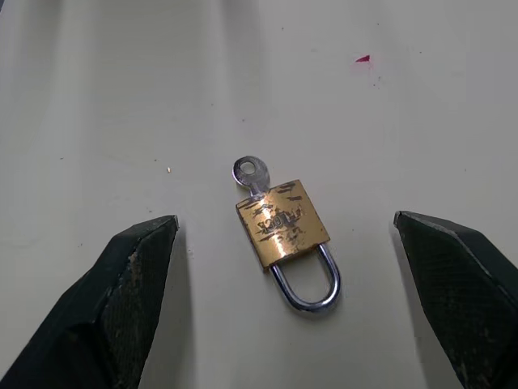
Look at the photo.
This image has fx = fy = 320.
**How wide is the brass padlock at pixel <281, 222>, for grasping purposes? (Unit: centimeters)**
2.2 cm

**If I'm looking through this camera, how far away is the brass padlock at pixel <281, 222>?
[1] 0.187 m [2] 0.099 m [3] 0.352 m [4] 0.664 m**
2

